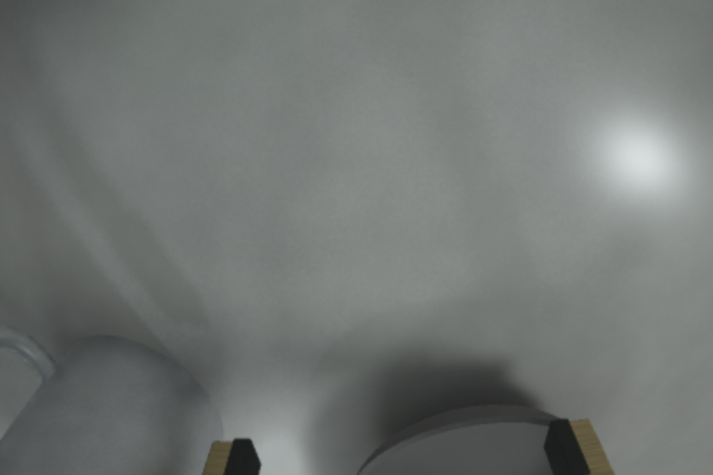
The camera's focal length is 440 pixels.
What is the forward (approach-axis) distance from the jaw tips to point x=146, y=372?
19 millimeters
Where does the mug sit, left or right, with respect to the gripper?
left
What move in the plane at right angles to the fingers makes the tool tip face point x=315, y=18 head-on?
left: 23 millimeters, up: 129 millimeters
For point x=299, y=0, what's the left/right correction for the gripper?
left: 27 millimeters
What's the approach distance from the fingertips to point x=299, y=0?
33 millimeters
